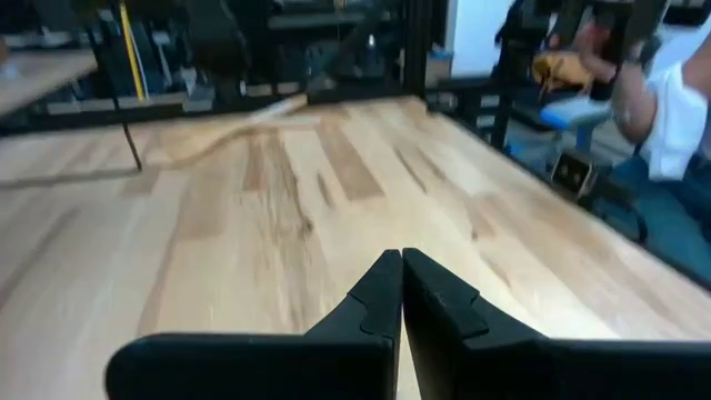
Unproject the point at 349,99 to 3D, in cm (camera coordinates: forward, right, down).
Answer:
(72.8, -2.0, -21.2)

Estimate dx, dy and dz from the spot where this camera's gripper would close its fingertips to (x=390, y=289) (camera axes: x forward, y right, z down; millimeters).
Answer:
(-35, -4, -1)

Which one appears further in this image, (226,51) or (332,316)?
(226,51)

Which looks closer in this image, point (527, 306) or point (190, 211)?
point (527, 306)

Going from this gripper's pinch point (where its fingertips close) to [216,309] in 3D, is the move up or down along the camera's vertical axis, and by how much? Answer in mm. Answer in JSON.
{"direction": "down", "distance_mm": 62}

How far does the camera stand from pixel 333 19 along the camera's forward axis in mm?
1036

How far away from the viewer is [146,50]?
0.97m

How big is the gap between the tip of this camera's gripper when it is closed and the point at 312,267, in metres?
0.21

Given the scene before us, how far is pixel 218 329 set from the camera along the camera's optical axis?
25.9cm

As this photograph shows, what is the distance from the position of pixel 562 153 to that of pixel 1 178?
696 mm

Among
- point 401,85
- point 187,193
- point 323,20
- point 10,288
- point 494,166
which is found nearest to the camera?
point 10,288

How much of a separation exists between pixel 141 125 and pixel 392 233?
21.44 inches

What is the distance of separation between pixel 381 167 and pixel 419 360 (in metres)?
0.40

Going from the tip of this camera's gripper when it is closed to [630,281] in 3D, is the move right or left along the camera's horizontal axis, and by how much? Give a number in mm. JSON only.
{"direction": "right", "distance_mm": 211}

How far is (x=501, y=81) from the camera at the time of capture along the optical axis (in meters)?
0.80

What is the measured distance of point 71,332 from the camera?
10.21 inches

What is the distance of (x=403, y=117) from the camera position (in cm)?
65.1

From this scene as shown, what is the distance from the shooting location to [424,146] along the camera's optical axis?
0.54m

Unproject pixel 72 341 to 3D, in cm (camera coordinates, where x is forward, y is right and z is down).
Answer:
(25.3, -20.4, 9.7)

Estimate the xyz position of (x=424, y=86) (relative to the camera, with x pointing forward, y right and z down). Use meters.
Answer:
(0.763, 0.140, -0.251)

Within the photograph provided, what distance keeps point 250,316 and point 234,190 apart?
0.20 meters

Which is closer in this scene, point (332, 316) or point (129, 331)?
point (332, 316)

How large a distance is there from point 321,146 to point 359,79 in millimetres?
312

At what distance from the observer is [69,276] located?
31.0 cm

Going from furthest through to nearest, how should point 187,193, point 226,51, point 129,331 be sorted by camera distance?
point 226,51
point 187,193
point 129,331

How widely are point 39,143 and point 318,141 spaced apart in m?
0.46

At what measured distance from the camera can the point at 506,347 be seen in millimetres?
43
